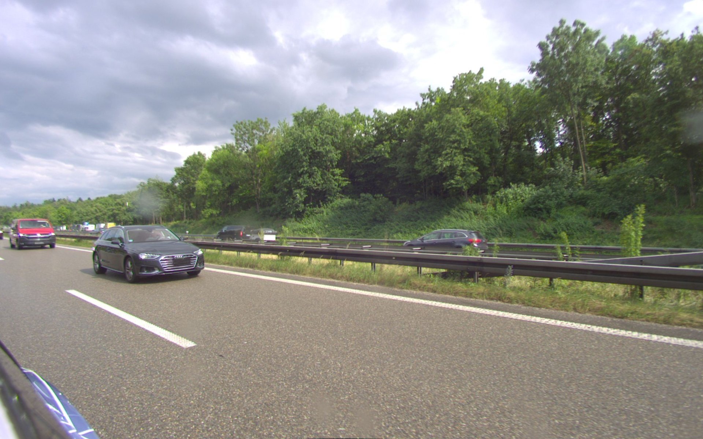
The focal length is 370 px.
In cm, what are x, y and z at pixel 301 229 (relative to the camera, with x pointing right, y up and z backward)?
(-580, -142, -4781)

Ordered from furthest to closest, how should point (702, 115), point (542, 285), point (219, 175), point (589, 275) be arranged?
point (219, 175)
point (702, 115)
point (542, 285)
point (589, 275)

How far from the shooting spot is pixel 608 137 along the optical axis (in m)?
41.0

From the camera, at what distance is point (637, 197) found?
2948cm

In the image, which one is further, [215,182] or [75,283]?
[215,182]

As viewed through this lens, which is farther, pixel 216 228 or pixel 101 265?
pixel 216 228

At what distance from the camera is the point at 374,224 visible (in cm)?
4087

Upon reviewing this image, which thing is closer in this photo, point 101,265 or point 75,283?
point 75,283

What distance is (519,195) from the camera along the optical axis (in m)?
33.2

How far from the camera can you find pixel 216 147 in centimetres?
7215

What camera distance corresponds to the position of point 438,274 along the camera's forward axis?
972 centimetres

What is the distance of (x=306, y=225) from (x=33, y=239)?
29.2 meters

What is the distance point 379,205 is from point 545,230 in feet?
58.0

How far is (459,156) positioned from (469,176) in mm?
2112

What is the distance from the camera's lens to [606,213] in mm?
27912

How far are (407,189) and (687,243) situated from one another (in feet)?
107

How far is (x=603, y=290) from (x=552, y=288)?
31.4 inches

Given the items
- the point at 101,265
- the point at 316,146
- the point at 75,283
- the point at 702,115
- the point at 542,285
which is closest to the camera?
the point at 542,285

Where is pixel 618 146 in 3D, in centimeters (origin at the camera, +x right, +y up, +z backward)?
(2991, 762, -4007)

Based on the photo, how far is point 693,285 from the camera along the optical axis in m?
5.26

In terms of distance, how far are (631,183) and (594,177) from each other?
352 cm

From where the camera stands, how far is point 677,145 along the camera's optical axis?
25.1 m

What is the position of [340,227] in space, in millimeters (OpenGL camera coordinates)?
(-698, -1127, -44076)
